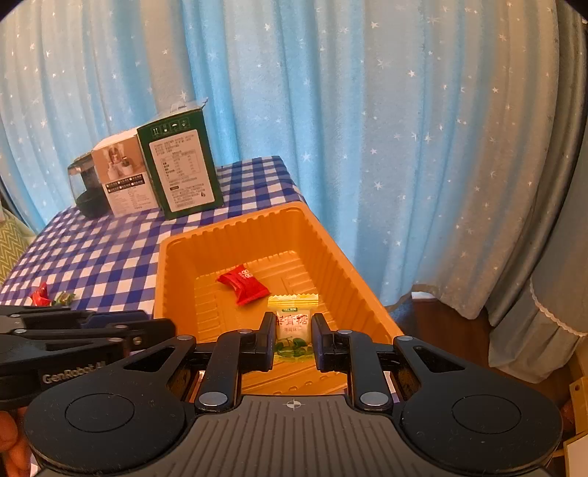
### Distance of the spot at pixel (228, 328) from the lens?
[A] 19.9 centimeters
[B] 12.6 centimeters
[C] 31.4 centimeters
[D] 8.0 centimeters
C

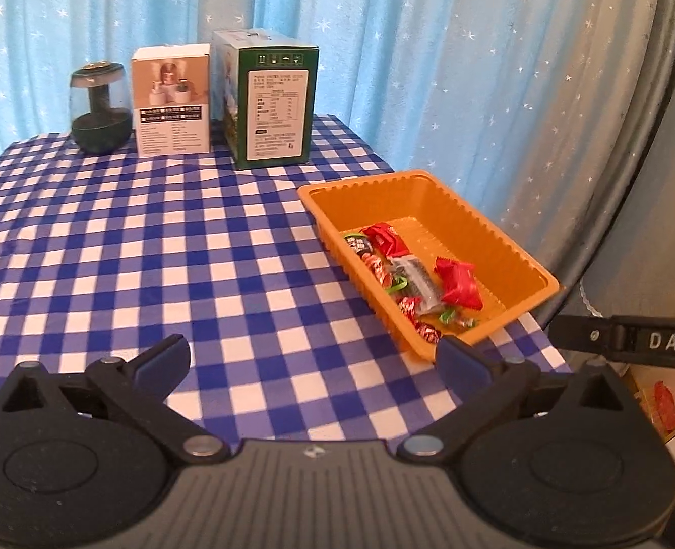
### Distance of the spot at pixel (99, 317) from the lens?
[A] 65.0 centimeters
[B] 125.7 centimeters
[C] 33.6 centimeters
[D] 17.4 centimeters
C

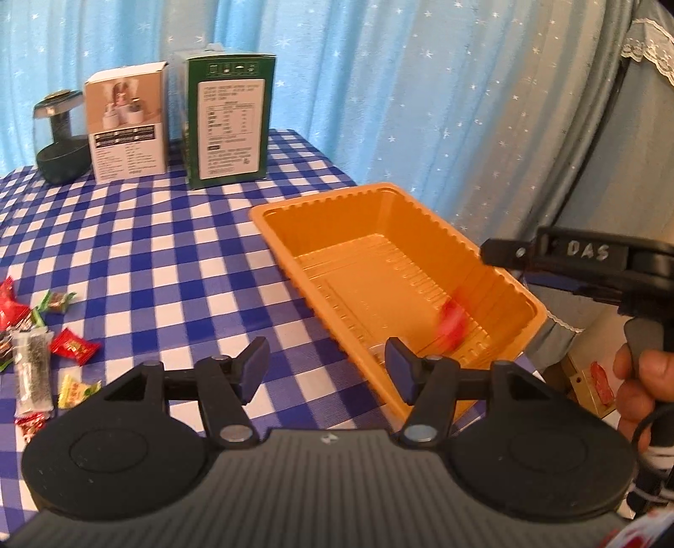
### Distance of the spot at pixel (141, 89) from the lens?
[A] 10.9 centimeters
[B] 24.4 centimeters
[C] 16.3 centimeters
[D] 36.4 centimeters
D

